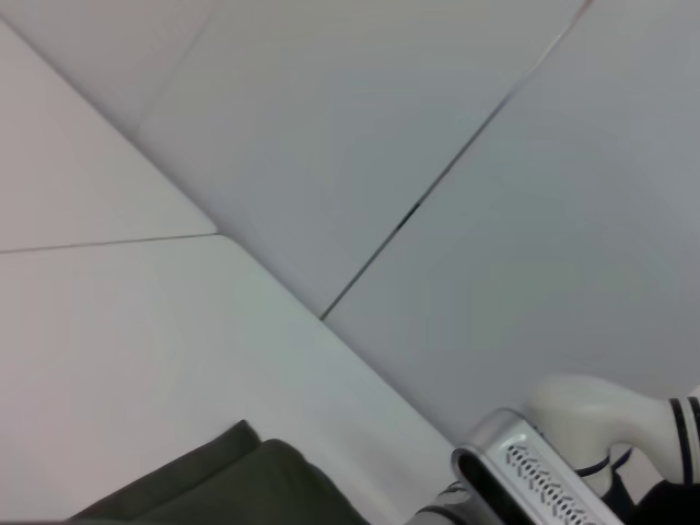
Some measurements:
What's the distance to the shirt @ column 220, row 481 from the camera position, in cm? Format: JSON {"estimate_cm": 48.3}
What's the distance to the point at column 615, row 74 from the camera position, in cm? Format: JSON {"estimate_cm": 76.2}
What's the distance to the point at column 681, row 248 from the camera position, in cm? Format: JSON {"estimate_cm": 76.2}
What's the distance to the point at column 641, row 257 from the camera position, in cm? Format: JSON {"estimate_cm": 77.5}
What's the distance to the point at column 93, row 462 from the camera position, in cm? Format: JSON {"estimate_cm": 43.2}
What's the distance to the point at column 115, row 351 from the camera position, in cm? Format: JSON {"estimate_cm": 54.1}
